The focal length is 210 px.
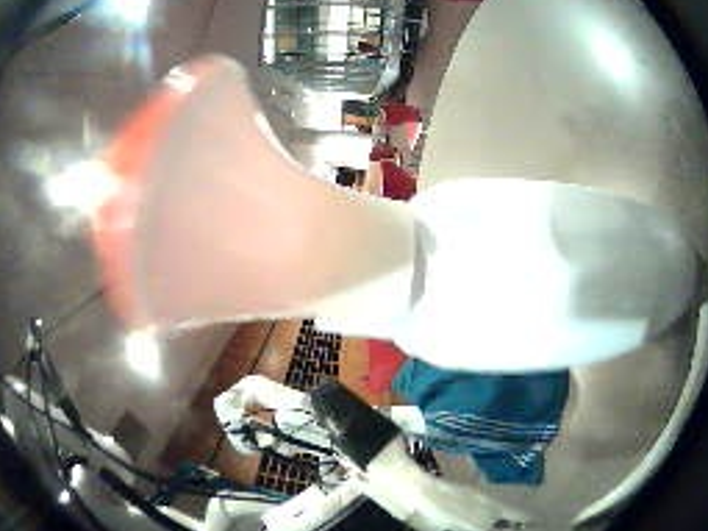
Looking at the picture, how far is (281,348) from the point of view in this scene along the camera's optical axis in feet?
11.71

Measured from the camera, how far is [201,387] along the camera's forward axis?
8.132 ft

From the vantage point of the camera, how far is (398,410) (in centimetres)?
57.2

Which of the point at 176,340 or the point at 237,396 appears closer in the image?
the point at 237,396

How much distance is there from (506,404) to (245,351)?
3981 millimetres

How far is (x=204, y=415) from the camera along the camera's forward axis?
214.1 cm

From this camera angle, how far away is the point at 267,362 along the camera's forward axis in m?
3.26

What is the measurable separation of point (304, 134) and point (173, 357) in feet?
18.16

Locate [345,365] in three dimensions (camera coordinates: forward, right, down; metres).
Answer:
(3.582, -0.138, 1.781)

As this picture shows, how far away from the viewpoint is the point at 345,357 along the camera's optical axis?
3743 millimetres

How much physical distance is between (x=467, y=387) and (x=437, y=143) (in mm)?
600

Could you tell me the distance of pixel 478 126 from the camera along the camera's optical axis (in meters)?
0.32

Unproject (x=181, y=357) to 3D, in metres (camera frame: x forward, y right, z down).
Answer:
(2.170, -2.254, 1.276)

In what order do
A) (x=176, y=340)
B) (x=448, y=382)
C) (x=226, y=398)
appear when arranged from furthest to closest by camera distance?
1. (x=176, y=340)
2. (x=226, y=398)
3. (x=448, y=382)

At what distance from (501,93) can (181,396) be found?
150.28 inches

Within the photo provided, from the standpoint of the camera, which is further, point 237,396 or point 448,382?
point 237,396

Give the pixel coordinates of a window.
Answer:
[334, 1]

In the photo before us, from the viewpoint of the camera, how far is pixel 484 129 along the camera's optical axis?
30.2 cm
